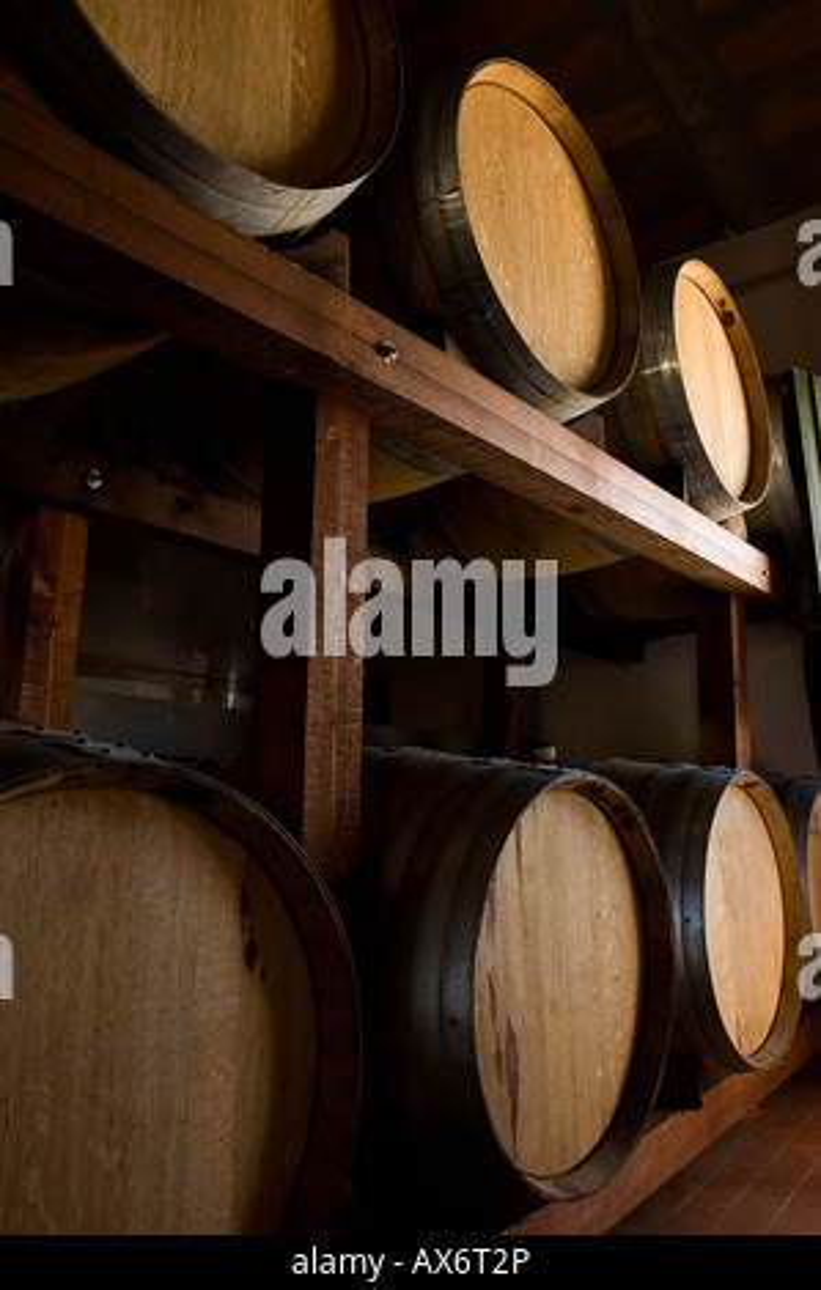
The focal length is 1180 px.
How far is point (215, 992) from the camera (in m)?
1.370
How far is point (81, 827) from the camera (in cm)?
125.2
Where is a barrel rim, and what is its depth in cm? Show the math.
Pixel: (459, 942)
Opposite edges: (487, 761), (547, 1195)
Size in pixels = √((547 − 487)² + (1195 − 761)²) = 438 px
Real size ≈ 59.7 cm
Distance = focal length × real size ÷ size in pixels = 1180 × 59.7 ÷ 438 = 160.8 cm
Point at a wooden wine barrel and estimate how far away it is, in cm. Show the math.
Pixel: (512, 970)
Opposite edges: (484, 761), (545, 1195)
Size in pixels = √((545 − 484)² + (1195 − 761)²) = 438 px
Real size ≈ 63.4 cm
Distance = focal length × real size ÷ size in pixels = 1180 × 63.4 ÷ 438 = 170.8 cm
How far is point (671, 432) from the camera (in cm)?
250.2
